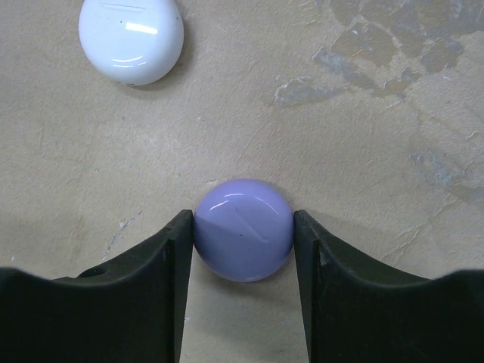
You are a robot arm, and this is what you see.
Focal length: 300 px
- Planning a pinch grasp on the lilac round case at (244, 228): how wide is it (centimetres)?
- 4.5 cm
